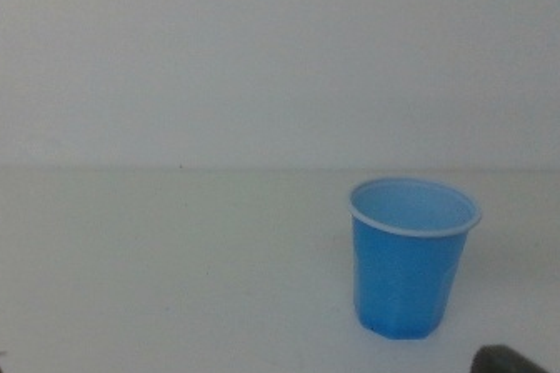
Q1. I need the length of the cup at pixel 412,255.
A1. 3.7 inches

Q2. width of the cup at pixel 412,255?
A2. 2.2 inches

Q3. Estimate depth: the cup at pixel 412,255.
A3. 15.6 inches

